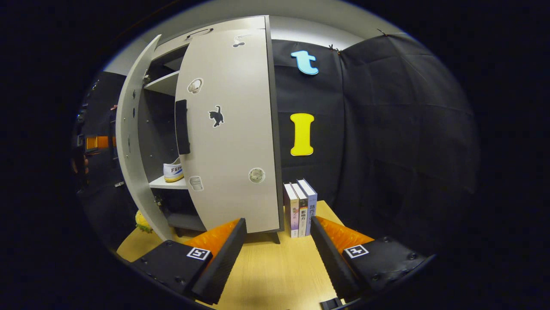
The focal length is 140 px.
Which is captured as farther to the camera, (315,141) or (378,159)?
(315,141)

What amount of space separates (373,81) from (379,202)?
860mm

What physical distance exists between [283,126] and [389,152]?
65.9 cm

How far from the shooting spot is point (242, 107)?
0.305m

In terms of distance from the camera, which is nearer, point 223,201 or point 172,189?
point 223,201

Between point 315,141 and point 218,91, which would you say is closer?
point 218,91

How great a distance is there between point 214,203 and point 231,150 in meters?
0.186

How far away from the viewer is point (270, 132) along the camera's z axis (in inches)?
13.28

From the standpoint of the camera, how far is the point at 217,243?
8.4 centimetres

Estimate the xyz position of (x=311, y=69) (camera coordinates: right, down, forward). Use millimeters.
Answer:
(248, -705, 738)

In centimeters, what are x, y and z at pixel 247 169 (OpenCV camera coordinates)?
(-7.4, 3.1, 34.4)

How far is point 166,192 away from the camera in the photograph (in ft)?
1.471

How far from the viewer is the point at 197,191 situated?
331mm

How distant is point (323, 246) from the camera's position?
0.086 metres

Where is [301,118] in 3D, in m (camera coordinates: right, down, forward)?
(0.160, -0.284, 0.809)

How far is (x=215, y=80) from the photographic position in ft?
0.886

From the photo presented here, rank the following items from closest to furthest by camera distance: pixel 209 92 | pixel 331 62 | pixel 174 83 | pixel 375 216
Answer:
pixel 209 92
pixel 174 83
pixel 375 216
pixel 331 62

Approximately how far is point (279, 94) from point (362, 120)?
56.8 cm

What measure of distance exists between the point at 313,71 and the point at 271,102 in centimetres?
72.8

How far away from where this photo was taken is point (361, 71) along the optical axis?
609 mm

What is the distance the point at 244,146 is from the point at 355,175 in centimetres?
84.1

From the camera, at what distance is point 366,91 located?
636 mm

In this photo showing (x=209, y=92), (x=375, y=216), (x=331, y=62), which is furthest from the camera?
(x=331, y=62)
